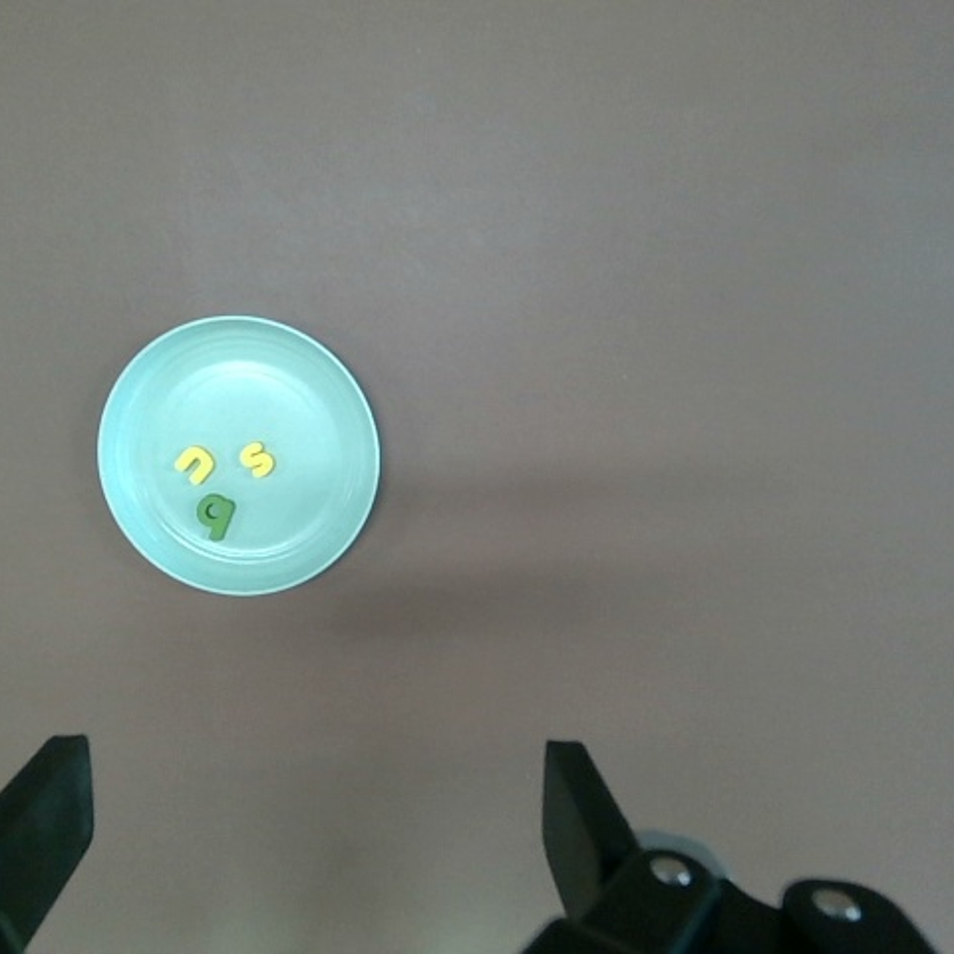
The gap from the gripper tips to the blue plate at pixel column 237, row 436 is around 41.4 cm.
